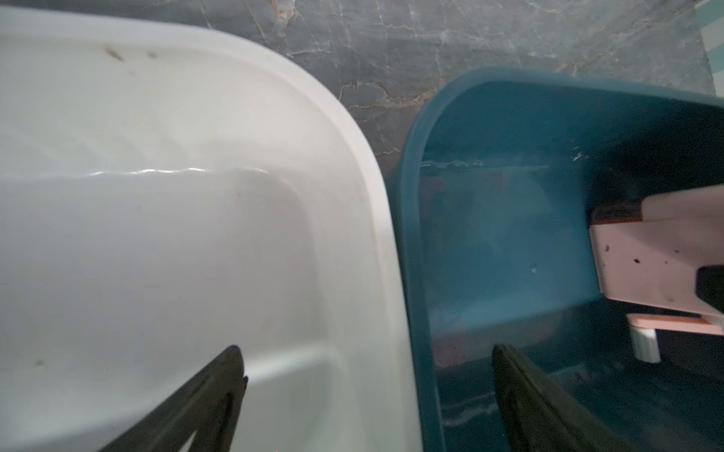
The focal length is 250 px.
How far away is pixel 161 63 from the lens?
6.6 cm

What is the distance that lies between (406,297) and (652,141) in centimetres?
21.0

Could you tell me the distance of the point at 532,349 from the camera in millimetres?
161

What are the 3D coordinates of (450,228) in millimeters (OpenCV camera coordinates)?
(52, 5, 153)

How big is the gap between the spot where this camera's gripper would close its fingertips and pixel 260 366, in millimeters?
54

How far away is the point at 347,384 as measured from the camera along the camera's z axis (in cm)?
12.6

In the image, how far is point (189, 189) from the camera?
11.5 cm

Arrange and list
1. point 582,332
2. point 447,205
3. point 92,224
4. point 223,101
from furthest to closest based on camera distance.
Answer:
point 582,332, point 447,205, point 92,224, point 223,101

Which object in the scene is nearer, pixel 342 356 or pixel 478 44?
pixel 342 356

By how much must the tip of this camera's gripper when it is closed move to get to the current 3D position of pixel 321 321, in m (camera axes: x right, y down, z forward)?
(-0.022, -0.003, 0.030)

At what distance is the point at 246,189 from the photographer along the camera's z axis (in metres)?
0.122

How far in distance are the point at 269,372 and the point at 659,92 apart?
0.737 ft

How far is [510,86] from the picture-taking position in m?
0.098

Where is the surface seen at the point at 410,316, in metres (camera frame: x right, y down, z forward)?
(0.014, 0.027, 0.076)

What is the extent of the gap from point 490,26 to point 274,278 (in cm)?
21.9

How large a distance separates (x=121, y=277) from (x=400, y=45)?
7.27 inches

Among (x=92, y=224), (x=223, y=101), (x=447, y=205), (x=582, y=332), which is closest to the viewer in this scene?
(x=223, y=101)

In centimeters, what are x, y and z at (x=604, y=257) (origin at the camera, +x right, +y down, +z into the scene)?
(17.0, 2.6, 18.0)

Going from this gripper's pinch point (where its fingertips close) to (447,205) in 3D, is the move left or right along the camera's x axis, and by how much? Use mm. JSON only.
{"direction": "right", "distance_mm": 50}

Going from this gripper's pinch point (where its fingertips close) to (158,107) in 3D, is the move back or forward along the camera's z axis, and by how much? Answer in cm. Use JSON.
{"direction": "back", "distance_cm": 1.7}

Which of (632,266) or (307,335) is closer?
(307,335)

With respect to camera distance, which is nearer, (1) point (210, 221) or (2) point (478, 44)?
(1) point (210, 221)

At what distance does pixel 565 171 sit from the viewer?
188 mm

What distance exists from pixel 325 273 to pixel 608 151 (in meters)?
0.219

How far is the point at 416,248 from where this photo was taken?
0.079 metres

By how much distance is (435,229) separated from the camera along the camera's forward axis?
0.492 ft

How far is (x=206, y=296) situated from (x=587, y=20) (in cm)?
34.8
